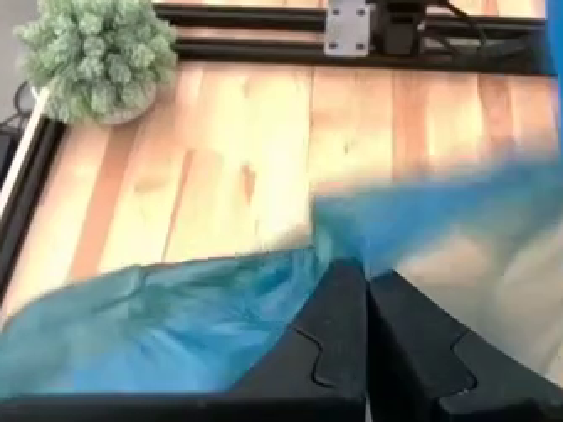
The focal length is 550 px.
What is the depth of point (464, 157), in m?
0.578
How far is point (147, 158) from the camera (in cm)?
58.0
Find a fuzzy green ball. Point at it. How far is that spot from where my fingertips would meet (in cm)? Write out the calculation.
Where the fingertips would meet: at (370, 288), depth ≈ 11.0 cm
Fuzzy green ball: at (98, 49), depth ≈ 49.4 cm
Forward = object depth - fingertip depth = 49.4 - 11.0 = 38.4 cm
Right of the fingertips ≈ -21.3 cm
Down from the fingertips ≈ -15.0 cm
Distance = sqrt(forward^2 + right^2 + down^2) = sqrt(38.4^2 + (-21.3)^2 + (-15.0)^2) = 46.4 cm
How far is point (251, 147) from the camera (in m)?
0.586
